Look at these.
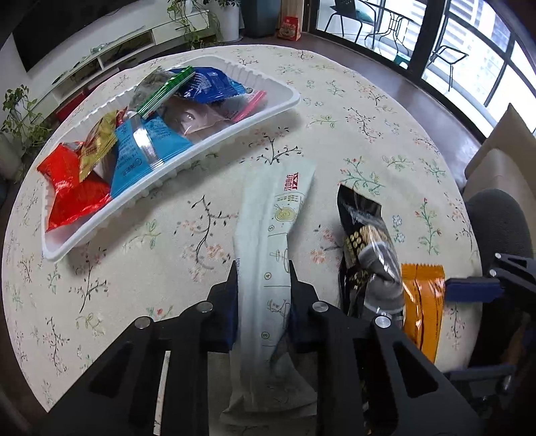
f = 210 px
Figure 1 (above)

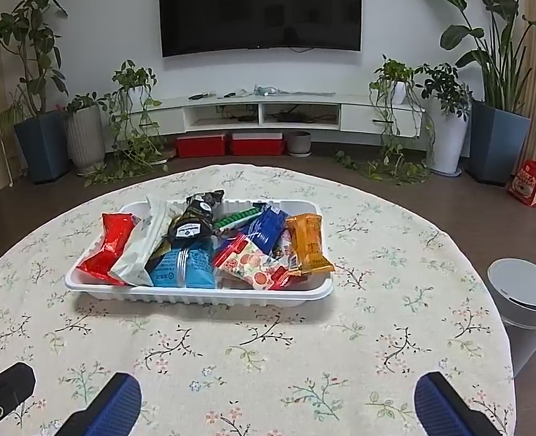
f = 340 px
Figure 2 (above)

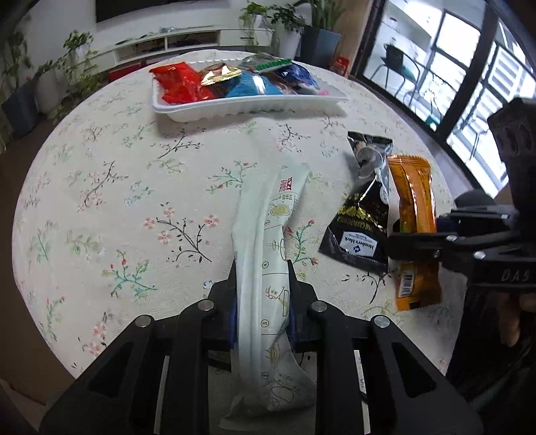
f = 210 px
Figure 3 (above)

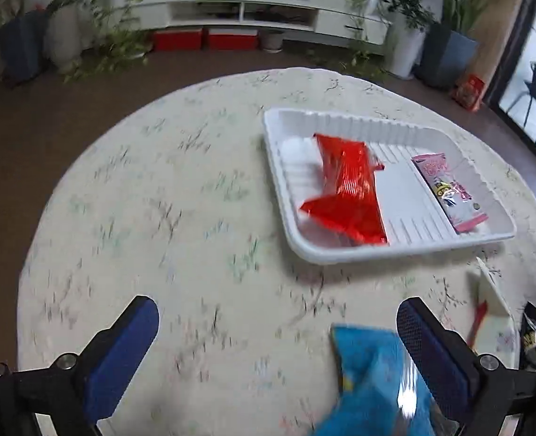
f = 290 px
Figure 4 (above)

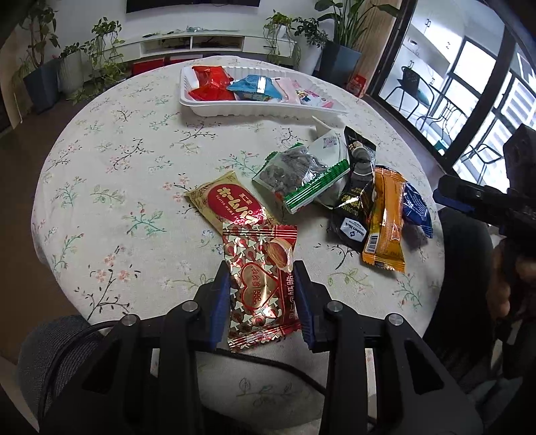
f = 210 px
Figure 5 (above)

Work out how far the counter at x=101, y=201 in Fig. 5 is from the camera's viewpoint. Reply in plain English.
Looking through the camera, the counter at x=101, y=201 in Fig. 5 is about 6.2 inches away.
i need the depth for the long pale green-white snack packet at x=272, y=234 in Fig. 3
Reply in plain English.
The camera's distance to the long pale green-white snack packet at x=272, y=234 in Fig. 3 comes out to 3.9 inches.
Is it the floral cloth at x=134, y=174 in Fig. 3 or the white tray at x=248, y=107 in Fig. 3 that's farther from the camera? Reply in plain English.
Between the floral cloth at x=134, y=174 in Fig. 3 and the white tray at x=248, y=107 in Fig. 3, the one lying at greater depth is the white tray.
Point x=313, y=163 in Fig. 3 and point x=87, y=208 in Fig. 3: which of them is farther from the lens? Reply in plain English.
Between point x=313, y=163 in Fig. 3 and point x=87, y=208 in Fig. 3, the object deeper in the scene is point x=313, y=163 in Fig. 3.
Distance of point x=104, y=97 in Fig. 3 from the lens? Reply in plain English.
In camera coordinates, point x=104, y=97 in Fig. 3 has a depth of 10.1 inches.
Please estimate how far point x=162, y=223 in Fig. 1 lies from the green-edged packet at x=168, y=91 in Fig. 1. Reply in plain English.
The estimated distance from the green-edged packet at x=168, y=91 in Fig. 1 to point x=162, y=223 in Fig. 1 is 4.5 inches.
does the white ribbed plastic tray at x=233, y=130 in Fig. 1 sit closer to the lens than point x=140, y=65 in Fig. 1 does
Yes.
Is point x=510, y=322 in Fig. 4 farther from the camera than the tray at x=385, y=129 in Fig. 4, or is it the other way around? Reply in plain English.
Between point x=510, y=322 in Fig. 4 and the tray at x=385, y=129 in Fig. 4, the more distant from the lens is the tray at x=385, y=129 in Fig. 4.
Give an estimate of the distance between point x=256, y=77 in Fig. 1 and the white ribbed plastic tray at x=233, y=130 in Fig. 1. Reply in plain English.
The vector from point x=256, y=77 in Fig. 1 to the white ribbed plastic tray at x=233, y=130 in Fig. 1 has a length of 4.3 inches.
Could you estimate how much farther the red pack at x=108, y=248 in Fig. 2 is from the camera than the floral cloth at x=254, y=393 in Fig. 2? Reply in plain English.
How much farther the red pack at x=108, y=248 in Fig. 2 is than the floral cloth at x=254, y=393 in Fig. 2 from the camera: 4.3 inches.
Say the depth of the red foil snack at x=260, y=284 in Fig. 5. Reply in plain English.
Relative to the camera, the red foil snack at x=260, y=284 in Fig. 5 sits at a depth of 4.4 inches.
